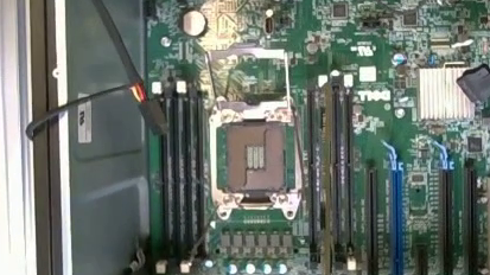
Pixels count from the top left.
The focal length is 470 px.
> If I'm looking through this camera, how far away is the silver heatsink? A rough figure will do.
38 cm
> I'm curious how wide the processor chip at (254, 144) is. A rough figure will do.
5 cm
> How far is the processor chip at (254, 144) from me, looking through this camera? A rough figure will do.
40 cm
